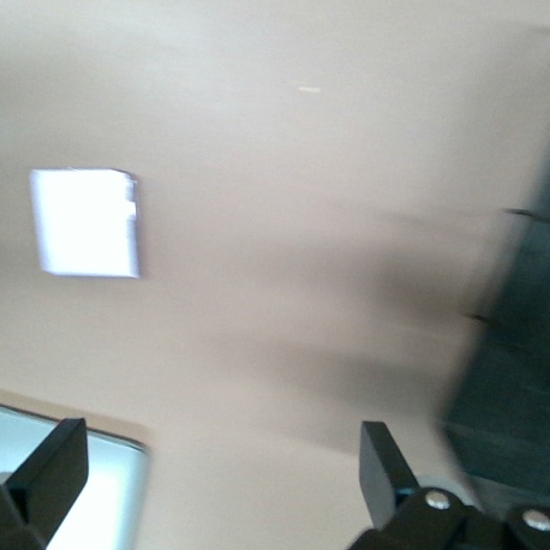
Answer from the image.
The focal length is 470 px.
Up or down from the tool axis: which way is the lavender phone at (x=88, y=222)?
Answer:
Up.
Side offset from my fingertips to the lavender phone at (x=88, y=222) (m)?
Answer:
Left 0.129 m.
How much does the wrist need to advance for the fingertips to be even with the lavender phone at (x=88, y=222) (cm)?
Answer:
Approximately 23.3 cm.
